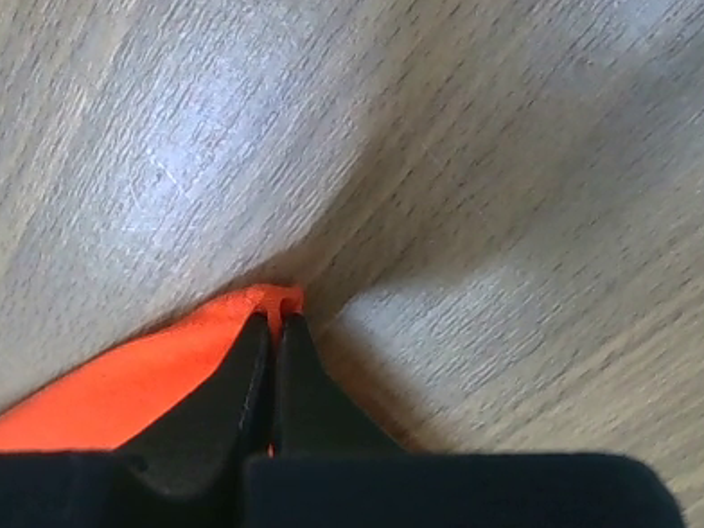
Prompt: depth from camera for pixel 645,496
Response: Somewhere near 34 mm.

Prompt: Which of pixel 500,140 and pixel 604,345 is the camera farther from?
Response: Pixel 604,345.

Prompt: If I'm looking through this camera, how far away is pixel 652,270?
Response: About 135 mm from the camera.

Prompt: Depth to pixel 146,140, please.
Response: Looks like 136 mm.

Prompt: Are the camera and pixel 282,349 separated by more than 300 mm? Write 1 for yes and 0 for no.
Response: 0

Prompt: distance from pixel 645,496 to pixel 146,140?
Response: That's roughly 121 mm.

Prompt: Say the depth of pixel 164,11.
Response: Somewhere near 122 mm.

